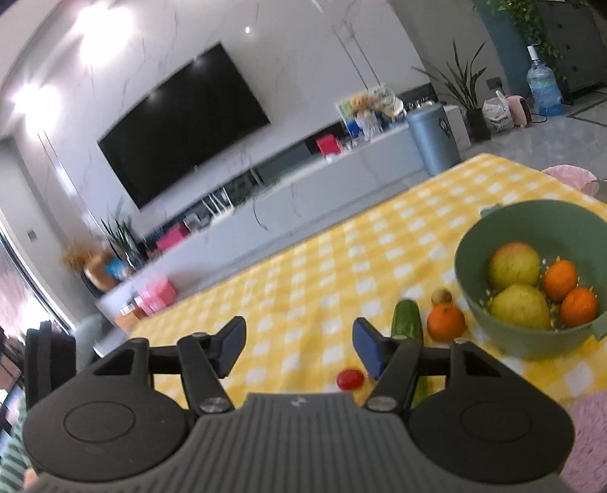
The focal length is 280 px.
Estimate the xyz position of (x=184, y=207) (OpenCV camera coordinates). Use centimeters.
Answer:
(-87.5, -36.2, 204.7)

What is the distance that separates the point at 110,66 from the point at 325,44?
1621 millimetres

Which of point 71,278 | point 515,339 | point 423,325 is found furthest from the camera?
point 71,278

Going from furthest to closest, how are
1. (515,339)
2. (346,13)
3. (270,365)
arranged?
(346,13)
(270,365)
(515,339)

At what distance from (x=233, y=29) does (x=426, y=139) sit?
145.7 cm

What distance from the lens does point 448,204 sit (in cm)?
48.7

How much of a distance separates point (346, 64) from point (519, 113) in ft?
4.26

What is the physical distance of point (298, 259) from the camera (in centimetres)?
62.2

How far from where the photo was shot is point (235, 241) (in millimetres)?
1897

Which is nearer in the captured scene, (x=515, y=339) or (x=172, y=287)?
(x=515, y=339)

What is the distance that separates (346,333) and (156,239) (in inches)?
86.85

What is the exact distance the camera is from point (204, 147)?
1.78 metres

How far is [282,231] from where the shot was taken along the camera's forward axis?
187.3 cm

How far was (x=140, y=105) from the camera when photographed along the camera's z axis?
1.59 metres

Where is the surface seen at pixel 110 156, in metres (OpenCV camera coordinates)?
(-1.441, -0.751, 1.741)

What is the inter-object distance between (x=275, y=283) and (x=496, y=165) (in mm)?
559

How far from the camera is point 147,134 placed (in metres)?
1.69

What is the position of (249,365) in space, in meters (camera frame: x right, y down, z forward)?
(-0.075, 0.170, 0.411)

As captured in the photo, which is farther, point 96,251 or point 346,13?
point 96,251

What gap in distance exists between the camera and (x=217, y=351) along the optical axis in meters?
0.09

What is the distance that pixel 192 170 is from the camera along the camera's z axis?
6.071 feet

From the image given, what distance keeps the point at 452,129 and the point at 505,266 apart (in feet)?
5.45

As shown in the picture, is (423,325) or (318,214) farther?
(318,214)
